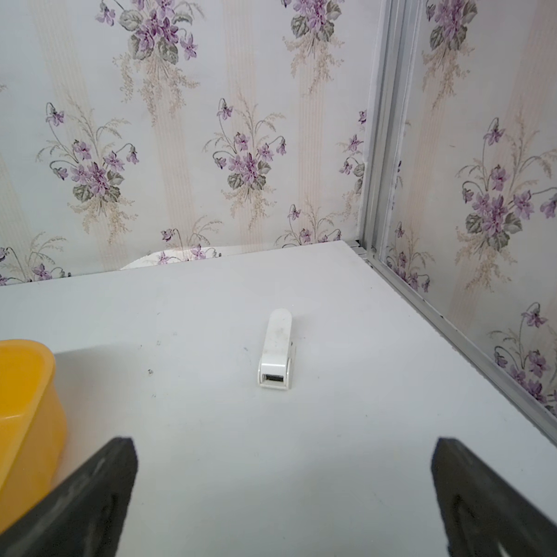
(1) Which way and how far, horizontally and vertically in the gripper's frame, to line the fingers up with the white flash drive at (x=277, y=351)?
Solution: The gripper should go 1 mm right and 86 mm down.
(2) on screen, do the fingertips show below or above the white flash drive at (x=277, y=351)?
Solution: In the shot, the fingertips are below the white flash drive at (x=277, y=351).
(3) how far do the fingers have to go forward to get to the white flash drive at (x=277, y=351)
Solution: About 153 mm, forward only.
